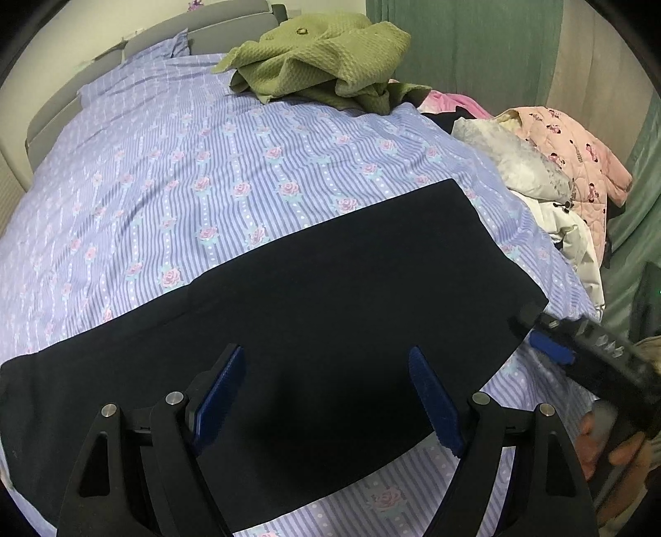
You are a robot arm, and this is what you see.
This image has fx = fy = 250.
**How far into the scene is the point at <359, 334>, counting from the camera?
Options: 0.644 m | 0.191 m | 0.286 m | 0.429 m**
0.191 m

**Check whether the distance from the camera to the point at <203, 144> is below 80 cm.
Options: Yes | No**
Yes

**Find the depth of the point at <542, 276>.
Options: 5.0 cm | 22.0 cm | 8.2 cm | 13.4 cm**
22.0 cm

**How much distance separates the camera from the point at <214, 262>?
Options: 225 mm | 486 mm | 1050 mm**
225 mm

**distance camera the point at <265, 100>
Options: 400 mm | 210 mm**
400 mm

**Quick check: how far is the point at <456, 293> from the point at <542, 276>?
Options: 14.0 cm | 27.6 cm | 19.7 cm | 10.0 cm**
14.0 cm

